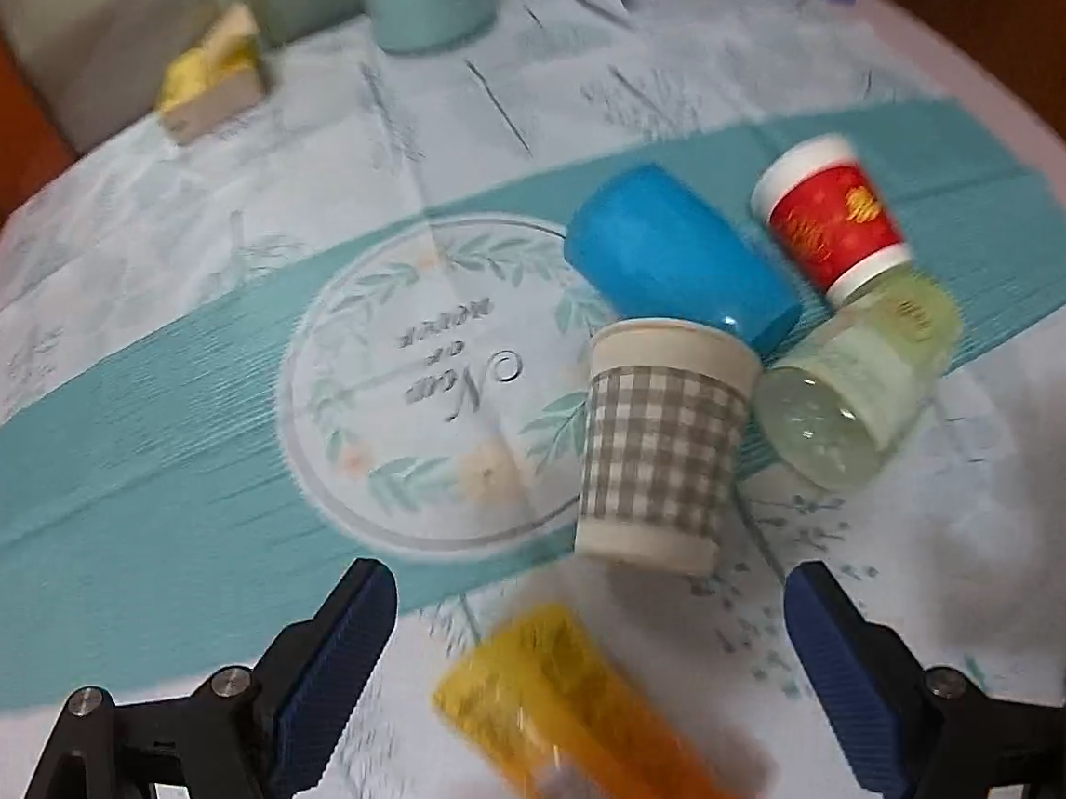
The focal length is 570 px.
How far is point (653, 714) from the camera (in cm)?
18.1
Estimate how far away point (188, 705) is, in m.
0.060
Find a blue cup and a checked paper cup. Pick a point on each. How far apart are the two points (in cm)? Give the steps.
Blue cup: pixel (645, 240), depth ≈ 25.9 cm
Checked paper cup: pixel (671, 387), depth ≈ 21.1 cm
Difference across the image ≈ 7.0 cm
Depth difference = 25.9 − 21.1 = 4.8 cm
Total distance = √(difference across the image² + depth difference²) = √(7.0² + 4.8²) = 8.5 cm
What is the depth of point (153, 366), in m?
0.304
